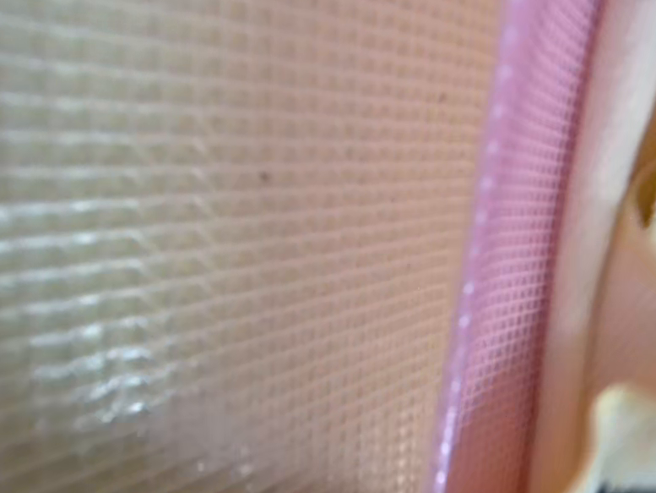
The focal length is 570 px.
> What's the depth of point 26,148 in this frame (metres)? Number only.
0.051
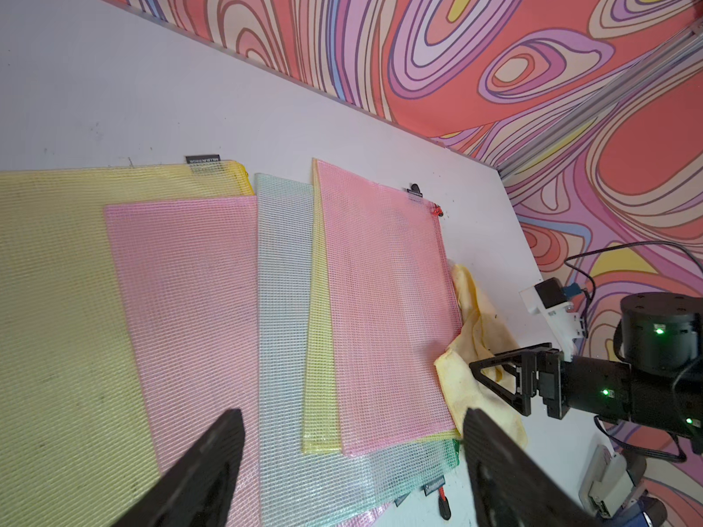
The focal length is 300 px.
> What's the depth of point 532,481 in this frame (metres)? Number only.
0.066
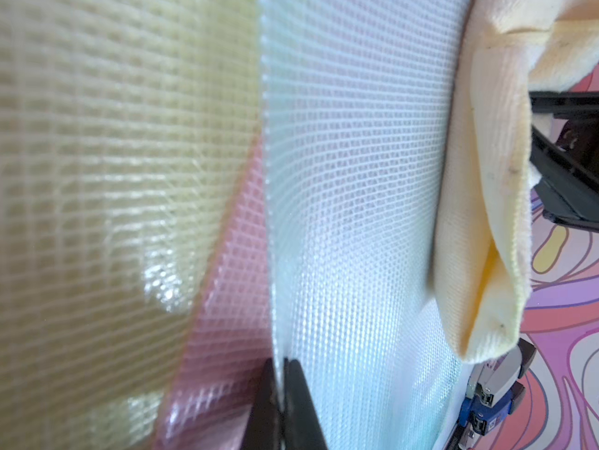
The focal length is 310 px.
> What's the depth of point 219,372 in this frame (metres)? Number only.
0.078
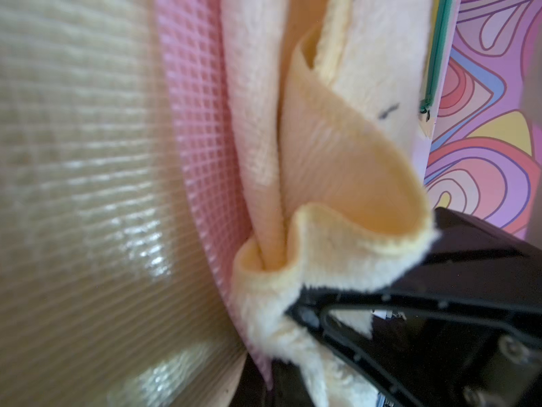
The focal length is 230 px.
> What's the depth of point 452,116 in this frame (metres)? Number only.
0.570
